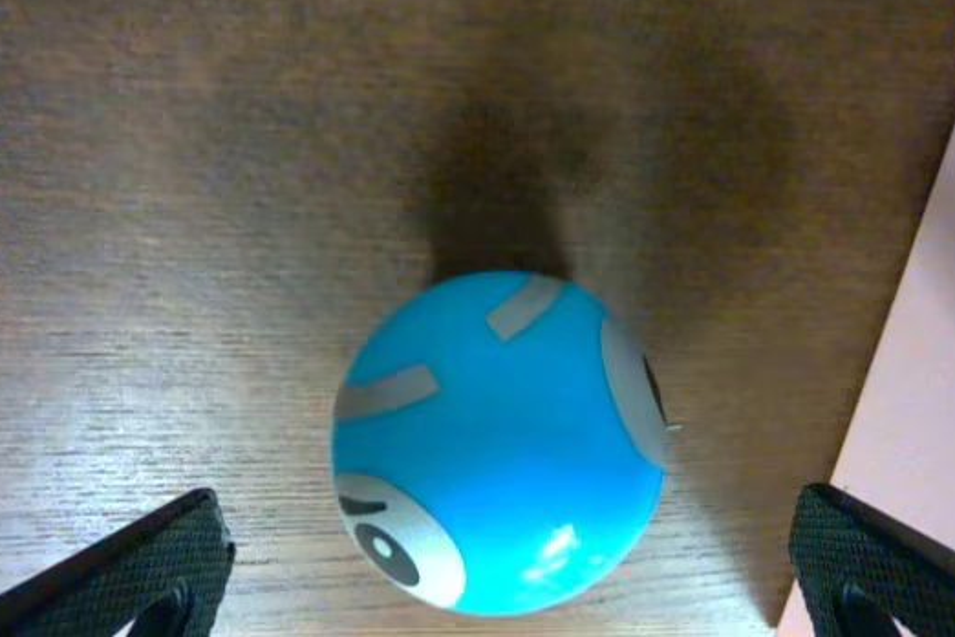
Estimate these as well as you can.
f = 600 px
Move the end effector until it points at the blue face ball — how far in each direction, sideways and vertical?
Left by 0.1 cm; up by 2.0 cm.

